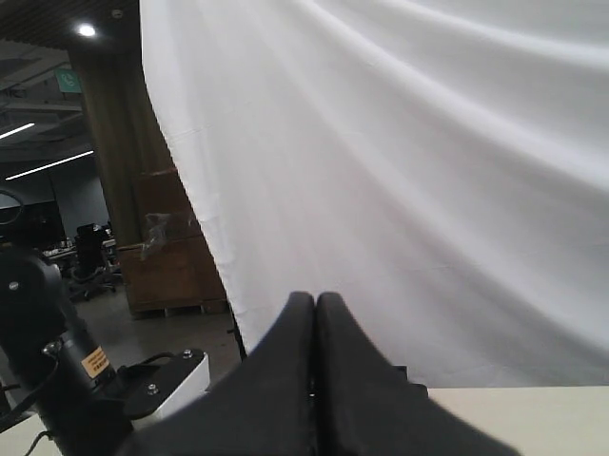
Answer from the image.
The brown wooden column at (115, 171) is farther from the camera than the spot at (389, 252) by 2.964 m.
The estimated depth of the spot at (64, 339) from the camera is 0.323 m.
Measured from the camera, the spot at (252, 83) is 0.819 m away.
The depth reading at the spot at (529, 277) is 0.688 m.
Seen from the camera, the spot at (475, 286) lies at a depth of 0.727 m.
